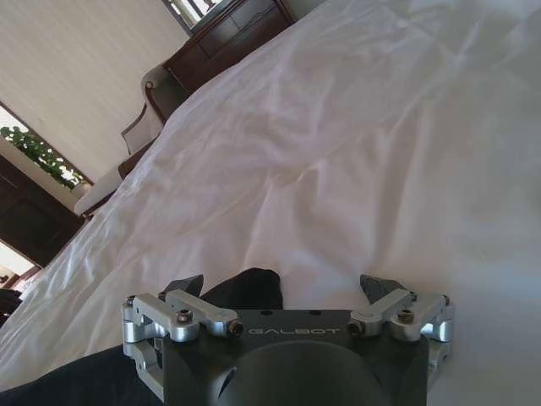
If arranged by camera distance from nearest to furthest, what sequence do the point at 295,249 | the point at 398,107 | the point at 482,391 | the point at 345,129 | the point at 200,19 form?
the point at 482,391 → the point at 295,249 → the point at 398,107 → the point at 345,129 → the point at 200,19

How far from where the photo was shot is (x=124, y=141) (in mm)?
3928

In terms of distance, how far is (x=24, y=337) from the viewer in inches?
18.16

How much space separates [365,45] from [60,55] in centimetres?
397.1

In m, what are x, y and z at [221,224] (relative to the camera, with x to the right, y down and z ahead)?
(-0.052, 0.021, 0.378)

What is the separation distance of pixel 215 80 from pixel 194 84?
184.6 centimetres

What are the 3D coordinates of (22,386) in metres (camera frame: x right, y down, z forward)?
(-0.234, 0.174, 0.316)

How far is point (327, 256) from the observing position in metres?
0.225

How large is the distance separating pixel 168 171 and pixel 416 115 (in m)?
0.565

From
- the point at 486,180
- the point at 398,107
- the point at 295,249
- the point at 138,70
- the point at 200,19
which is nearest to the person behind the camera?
the point at 486,180

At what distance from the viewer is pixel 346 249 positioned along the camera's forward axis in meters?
0.217

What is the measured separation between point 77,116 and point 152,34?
1394 mm

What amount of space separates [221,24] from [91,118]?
6.765ft

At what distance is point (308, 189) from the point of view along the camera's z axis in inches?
11.92

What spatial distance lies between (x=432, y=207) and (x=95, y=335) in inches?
14.43

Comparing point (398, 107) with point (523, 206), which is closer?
point (523, 206)

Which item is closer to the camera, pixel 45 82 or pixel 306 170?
pixel 306 170

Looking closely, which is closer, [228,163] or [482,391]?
[482,391]

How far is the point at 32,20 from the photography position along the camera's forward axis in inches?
129.09

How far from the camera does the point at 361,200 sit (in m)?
0.235

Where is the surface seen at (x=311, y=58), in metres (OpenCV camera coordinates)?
(0.086, -0.280, 0.626)

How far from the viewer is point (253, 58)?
1.190 m

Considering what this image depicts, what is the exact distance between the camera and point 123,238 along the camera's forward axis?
0.562 m
